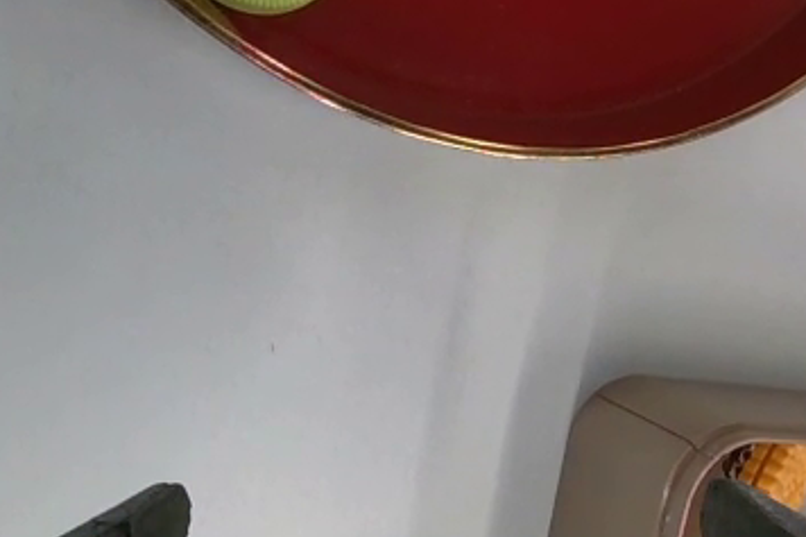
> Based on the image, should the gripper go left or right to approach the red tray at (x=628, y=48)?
right
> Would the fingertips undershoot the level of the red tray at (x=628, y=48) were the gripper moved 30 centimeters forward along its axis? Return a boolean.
false
